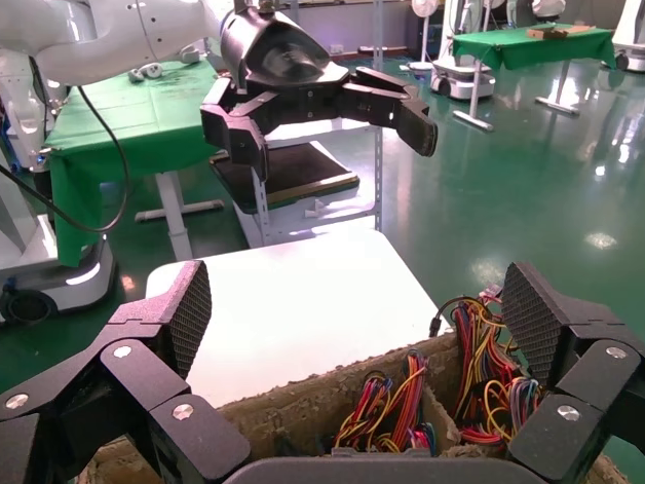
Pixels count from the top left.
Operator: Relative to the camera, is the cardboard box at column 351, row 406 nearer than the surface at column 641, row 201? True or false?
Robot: True.
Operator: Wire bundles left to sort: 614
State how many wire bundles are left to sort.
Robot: There are 614 wire bundles left to sort.
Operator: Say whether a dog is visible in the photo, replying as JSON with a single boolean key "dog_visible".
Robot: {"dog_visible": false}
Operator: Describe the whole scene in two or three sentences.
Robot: A black gripper is held above a worn brown box containing bundles of colourful wires, next to a white surface. Behind it, a white robot arm with a black gripper reaches in from the upper left. The room has a shiny green floor, tables draped in green cloth and other white robotic equipment in the background.
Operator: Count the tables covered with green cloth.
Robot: Two tables
